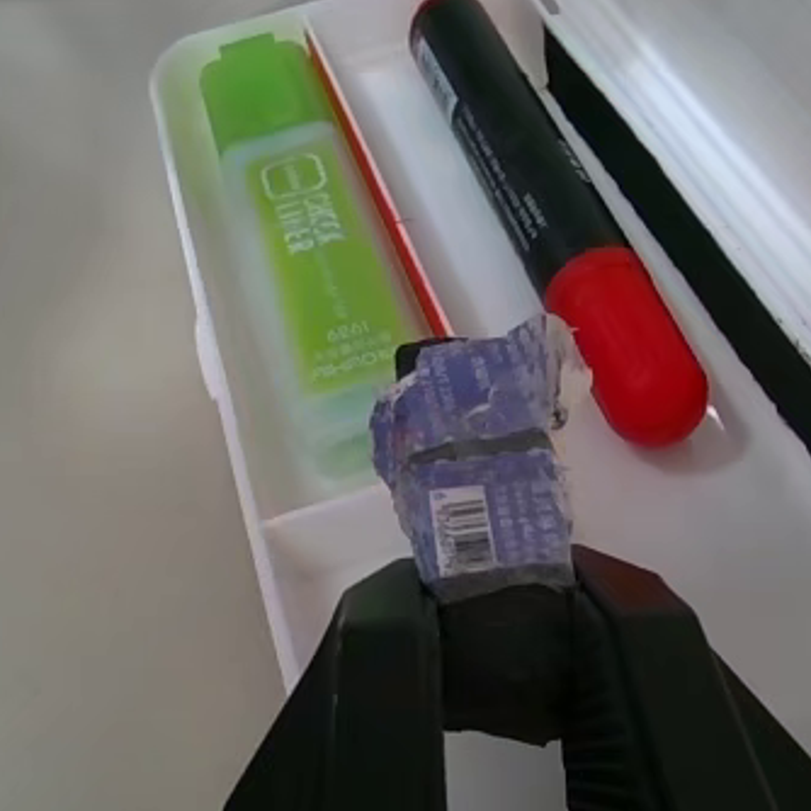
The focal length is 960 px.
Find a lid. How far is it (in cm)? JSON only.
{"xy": [261, 86], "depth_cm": 18.7}
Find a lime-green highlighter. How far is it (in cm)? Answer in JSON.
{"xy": [324, 287], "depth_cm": 15.9}
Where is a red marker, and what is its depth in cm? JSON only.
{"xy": [588, 275], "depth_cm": 15.1}
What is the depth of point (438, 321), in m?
0.156
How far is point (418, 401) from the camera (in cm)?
9.6
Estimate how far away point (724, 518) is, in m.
0.150
